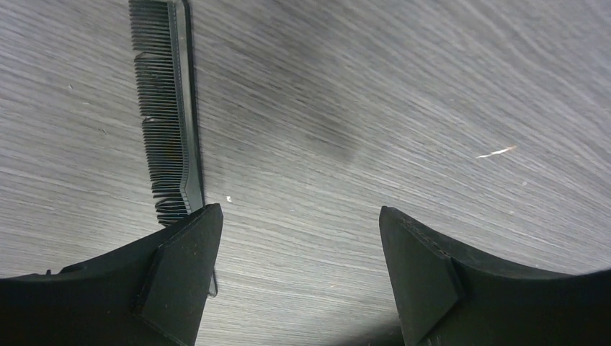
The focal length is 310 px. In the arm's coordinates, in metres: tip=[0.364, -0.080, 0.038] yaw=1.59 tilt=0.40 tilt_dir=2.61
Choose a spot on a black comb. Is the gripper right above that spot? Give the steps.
Black comb: pixel (160, 18)
Spot straight below the gripper: (289, 184)
Offset right in the image: about -0.048 m
Offset up in the image: about 0.083 m
Image right, in the arm's axes = (cos(yaw), sin(yaw)) = (cos(1.59), sin(1.59)) = (-0.019, 1.000)
Image up, in the arm's axes = (-sin(yaw), cos(yaw)) = (-1.000, -0.019)
Move = offset right * image right + offset up * image up = -0.048 * (-0.019, 1.000) + 0.083 * (-1.000, -0.019) = (-0.082, -0.050) m
Target = tip + move = (0.364, -0.080) + (-0.082, -0.050) = (0.282, -0.130) m
Length of the move = sqrt((-0.082)^2 + (-0.050)^2) = 0.096 m
Lined up (within 0.02 m)? 0.096 >= 0.02, so no
